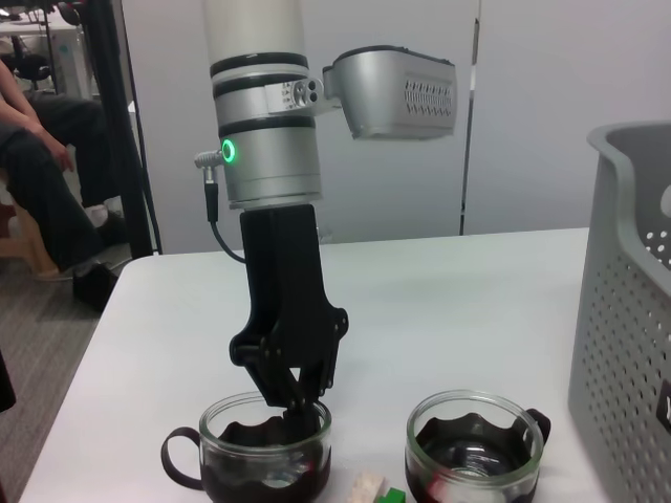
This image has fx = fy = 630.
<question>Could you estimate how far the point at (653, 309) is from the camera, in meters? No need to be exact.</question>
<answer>It's 0.30 m away.</answer>
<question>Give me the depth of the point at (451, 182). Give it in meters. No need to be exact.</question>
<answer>It's about 0.80 m away.</answer>
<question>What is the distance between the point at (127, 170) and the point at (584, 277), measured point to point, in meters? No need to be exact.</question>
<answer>approx 0.81 m</answer>
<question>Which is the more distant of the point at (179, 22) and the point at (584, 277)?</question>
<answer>The point at (179, 22) is further away.</answer>
